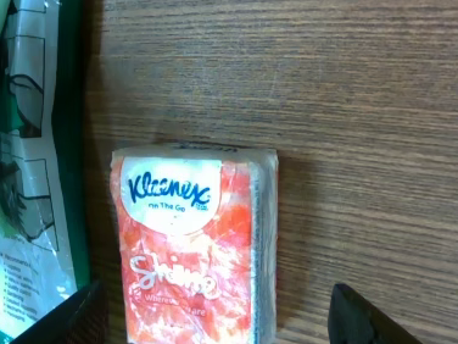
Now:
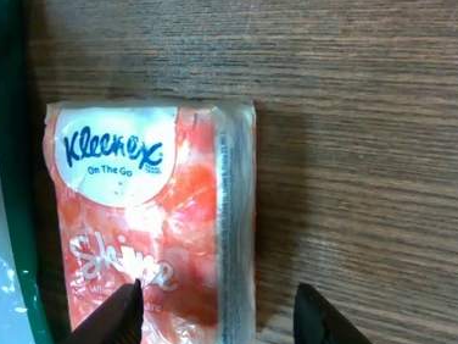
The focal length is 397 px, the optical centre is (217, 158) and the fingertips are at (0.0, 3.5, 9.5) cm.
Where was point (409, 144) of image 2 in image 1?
[397, 187]
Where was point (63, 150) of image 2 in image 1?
[128, 189]
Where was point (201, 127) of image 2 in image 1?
[240, 177]
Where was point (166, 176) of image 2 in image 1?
[212, 212]
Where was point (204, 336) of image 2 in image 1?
[240, 334]
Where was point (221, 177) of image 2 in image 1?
[255, 214]
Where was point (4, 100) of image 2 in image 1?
[64, 141]
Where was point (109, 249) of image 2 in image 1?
[162, 266]
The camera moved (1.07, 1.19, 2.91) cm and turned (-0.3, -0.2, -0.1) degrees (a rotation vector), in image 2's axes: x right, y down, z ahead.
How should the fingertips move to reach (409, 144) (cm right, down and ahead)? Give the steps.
Same point in image 1: (397, 187)
Lens distortion: small
Corrected for the turn = (397, 187) rotated by (0.3, 0.2, 0.1) degrees = (399, 185)
Disparity in y = 185 − 144 = 41 px
Pixels from centre = 185 − 158 = 27 px
Depth = (focal length × move down − pixels from centre × move ahead) ÷ disparity = (397 × 1.19 − 27 × 2.91) ÷ 41 = (472.43 − 78.57) ÷ 41 = 393.86 ÷ 41 = 9.6 cm
Right of the camera = (x − centre x) × depth ÷ focal length = (409 − 217) × 9.6 ÷ 397 = 4.6 cm
Down from the camera = (y − centre y) × depth ÷ focal length = (144 − 158) × 9.6 ÷ 397 = -0.3 cm
From the fingertips = (right, down, depth) − fingertips = (4.6, -0.3, 9.6) − (0.0, 3.5, 9.5) = (4.6, -3.8, 0.1) cm
Would closing now pinch that exact spot? no
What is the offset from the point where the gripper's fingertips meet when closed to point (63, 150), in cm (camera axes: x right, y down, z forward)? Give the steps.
Same point in image 1: (128, 189)
Lens distortion: small
Corrected for the turn = (128, 189) rotated by (0.3, 0.2, 0.1) degrees = (129, 187)
Disparity in x = 129 − 63 = 66 px
Pixels from centre = 129 − 217 = -88 px
Depth = (focal length × move right − pixels from centre × move ahead) ÷ disparity = (397 × 1.07 − (-88) × 2.91) ÷ 66 = (424.79 − (-256.08)) ÷ 66 = 680.87 ÷ 66 = 10.3 cm
Right of the camera = (x − centre x) × depth ÷ focal length = (63 − 217) × 10.3 ÷ 397 = -4.0 cm
Down from the camera = (y − centre y) × depth ÷ focal length = (150 − 158) × 10.3 ÷ 397 = -0.2 cm
From the fingertips = (right, down, depth) − fingertips = (-4.0, -0.2, 10.3) − (0.0, 3.5, 9.5) = (-4.0, -3.7, 0.8) cm
Would closing now pinch that exact spot? no
